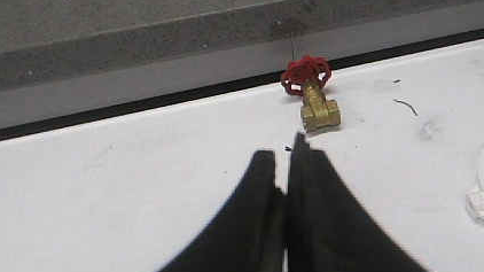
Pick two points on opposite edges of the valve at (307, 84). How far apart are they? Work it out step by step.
True size ≈ 7.2 cm
Opposite edges: (302, 58), (317, 128)
Size in pixels = √((317 − 302)² + (128 − 58)²) = 72 px
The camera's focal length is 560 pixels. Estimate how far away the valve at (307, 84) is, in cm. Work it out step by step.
Depth = focal length × true size ÷ size in pixels = 560 × 7.2 ÷ 72 = 56.0 cm
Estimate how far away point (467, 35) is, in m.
0.637
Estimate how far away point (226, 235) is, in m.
0.086
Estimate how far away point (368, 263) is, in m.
0.077
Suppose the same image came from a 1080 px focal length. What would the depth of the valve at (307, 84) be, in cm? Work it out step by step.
Depth = focal length × true size ÷ size in pixels = 1080 × 7.2 ÷ 72 = 108.0 cm
